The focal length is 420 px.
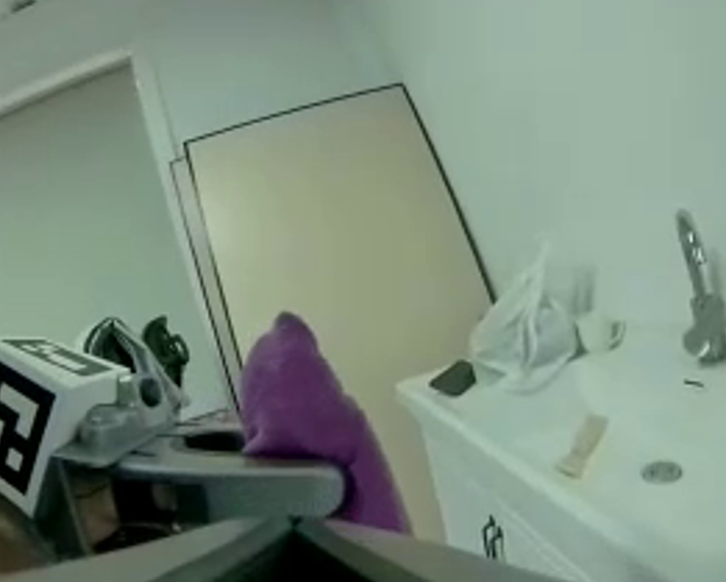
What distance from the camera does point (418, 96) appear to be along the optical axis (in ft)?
5.264

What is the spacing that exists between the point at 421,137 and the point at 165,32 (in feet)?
4.676

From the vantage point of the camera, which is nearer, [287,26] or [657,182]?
[657,182]

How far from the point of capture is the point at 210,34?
1.869 meters

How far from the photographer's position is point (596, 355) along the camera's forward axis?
35.80 inches

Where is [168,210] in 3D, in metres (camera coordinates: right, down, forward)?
(-0.965, -0.415, 1.955)

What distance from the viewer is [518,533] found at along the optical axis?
0.611m

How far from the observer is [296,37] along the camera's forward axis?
1.939 m

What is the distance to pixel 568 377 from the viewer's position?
0.903m

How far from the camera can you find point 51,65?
1711 millimetres

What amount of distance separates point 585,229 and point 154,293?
184.3 cm

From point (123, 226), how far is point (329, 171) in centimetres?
114.2

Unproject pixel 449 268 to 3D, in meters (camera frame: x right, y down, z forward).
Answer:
(0.314, -0.082, 1.529)

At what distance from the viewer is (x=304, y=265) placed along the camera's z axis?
145.6 centimetres

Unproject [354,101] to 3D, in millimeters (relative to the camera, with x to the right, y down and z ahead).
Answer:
(-23, -760, 1623)

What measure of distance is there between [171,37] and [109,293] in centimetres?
134.7

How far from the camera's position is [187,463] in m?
0.162

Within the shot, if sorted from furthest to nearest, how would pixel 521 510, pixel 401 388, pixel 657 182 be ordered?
1. pixel 401 388
2. pixel 657 182
3. pixel 521 510

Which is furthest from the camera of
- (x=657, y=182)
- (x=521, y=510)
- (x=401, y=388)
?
(x=401, y=388)

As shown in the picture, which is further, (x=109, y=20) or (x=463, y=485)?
(x=109, y=20)

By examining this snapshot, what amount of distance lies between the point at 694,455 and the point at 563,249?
645mm

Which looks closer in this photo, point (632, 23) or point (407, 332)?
point (632, 23)

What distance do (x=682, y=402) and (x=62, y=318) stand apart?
7.951 ft
